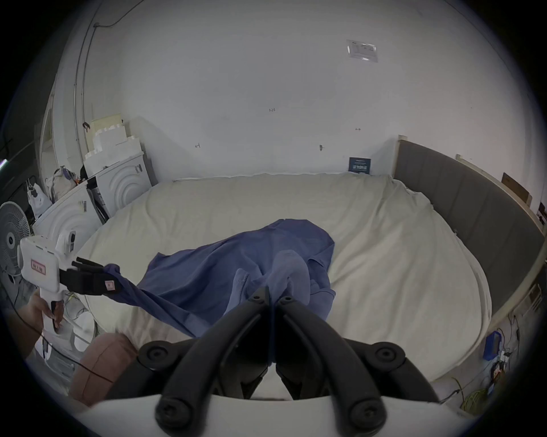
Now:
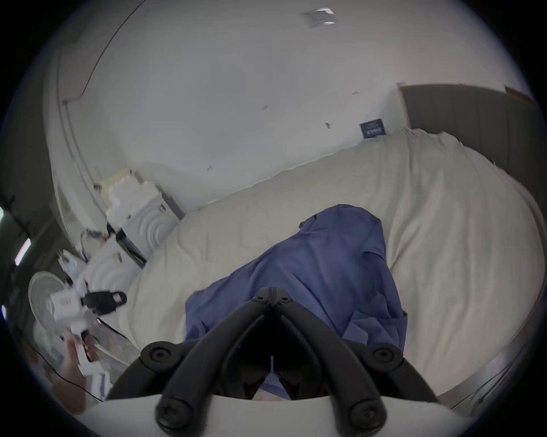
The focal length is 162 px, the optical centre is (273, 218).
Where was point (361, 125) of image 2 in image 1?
[351, 159]
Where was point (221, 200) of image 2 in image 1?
[198, 180]
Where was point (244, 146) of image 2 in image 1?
[238, 138]
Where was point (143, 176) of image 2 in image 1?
[131, 130]
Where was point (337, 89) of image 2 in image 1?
[342, 119]
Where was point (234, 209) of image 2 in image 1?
[209, 194]
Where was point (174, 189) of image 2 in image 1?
[157, 154]
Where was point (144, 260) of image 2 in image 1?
[107, 217]
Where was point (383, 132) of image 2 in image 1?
[367, 172]
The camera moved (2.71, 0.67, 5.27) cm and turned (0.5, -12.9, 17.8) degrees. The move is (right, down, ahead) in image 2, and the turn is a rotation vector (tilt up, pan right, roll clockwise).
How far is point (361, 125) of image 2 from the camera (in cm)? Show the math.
Same point in image 1: (351, 159)
Lens distortion: too large to triangulate
Depth by eye ≈ 89.0 cm
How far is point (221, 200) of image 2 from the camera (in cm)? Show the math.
Same point in image 1: (198, 180)
Lens distortion: too large to triangulate
Depth by eye ≈ 118.7 cm
